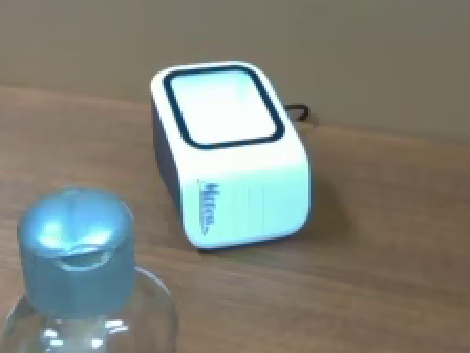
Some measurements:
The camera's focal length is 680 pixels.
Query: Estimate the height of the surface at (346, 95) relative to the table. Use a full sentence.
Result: The surface at (346, 95) is 3.1 cm above the table.
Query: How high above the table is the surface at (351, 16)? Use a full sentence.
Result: Relative to the table, the height of the surface at (351, 16) is 10.5 cm.
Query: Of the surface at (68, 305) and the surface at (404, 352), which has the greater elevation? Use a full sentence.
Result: The one that's higher is the surface at (68, 305).
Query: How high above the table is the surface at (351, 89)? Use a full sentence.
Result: The surface at (351, 89) is 3.7 cm above the table.
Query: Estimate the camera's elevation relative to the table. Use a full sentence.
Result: The camera is 26.1 cm above the table.
